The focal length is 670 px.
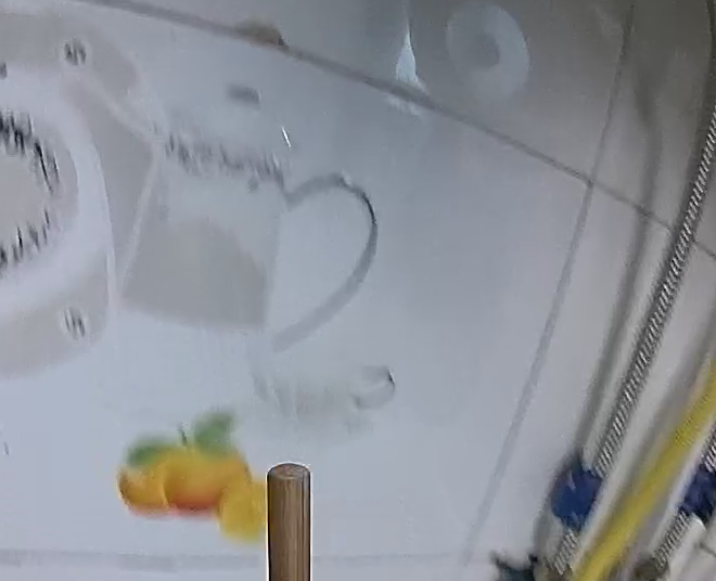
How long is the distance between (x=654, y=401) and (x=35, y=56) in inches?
17.74

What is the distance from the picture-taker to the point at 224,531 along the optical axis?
1.036 feet

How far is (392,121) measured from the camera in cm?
31.2

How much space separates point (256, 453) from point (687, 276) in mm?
338

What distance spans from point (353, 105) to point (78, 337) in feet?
0.520

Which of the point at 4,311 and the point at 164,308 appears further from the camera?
the point at 164,308

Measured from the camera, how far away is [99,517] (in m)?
0.282

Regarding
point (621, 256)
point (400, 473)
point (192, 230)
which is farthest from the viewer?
point (621, 256)

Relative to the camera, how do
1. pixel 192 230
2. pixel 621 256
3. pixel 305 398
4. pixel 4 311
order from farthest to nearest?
pixel 621 256
pixel 305 398
pixel 192 230
pixel 4 311

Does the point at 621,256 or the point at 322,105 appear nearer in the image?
the point at 322,105

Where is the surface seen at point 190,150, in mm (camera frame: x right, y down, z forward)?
(-68, -60, 270)

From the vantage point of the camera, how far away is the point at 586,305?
1.327 ft

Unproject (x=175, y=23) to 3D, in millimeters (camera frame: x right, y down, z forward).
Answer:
(-71, -113, 254)

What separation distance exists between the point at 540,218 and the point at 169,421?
228 mm

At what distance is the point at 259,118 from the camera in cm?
28.1

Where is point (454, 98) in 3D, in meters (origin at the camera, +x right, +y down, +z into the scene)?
(0.049, -0.098, 0.326)

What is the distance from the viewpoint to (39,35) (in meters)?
0.229

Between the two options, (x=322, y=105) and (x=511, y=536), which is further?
(x=511, y=536)

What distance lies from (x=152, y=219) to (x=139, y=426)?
9.3cm

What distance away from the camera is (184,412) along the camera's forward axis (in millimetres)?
293

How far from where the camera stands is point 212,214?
280 millimetres

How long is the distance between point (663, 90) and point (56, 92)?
0.360m

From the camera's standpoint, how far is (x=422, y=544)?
0.385 m
